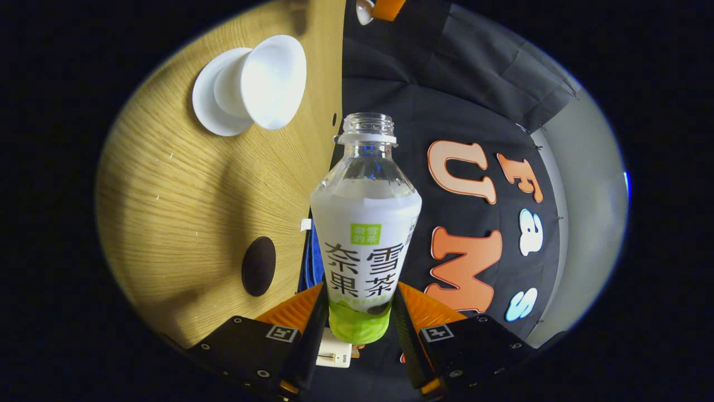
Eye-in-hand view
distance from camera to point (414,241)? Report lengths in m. 0.49 m or so.
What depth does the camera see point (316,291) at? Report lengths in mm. 118 mm, roughly.
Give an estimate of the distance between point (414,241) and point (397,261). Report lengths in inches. 17 in
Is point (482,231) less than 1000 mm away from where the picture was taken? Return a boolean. True
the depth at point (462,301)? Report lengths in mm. Depth: 420 mm.
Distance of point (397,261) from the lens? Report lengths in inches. It's about 3 in away.
